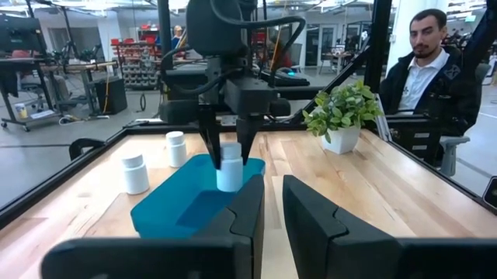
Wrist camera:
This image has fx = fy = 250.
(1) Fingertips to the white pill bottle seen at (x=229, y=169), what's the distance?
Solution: 26.5 centimeters.
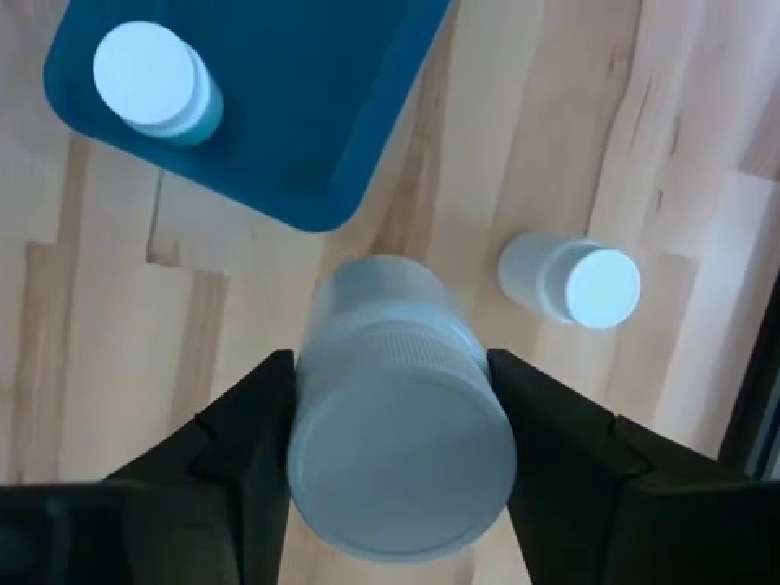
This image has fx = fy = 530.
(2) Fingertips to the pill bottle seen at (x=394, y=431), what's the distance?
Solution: 3.2 centimeters.
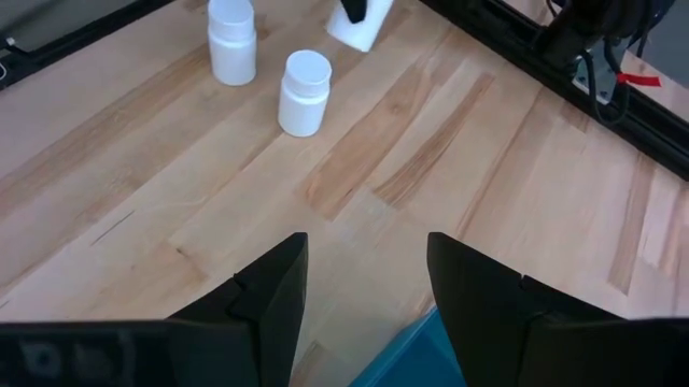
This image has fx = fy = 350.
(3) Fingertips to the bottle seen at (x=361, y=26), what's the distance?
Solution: 23.0 centimeters.
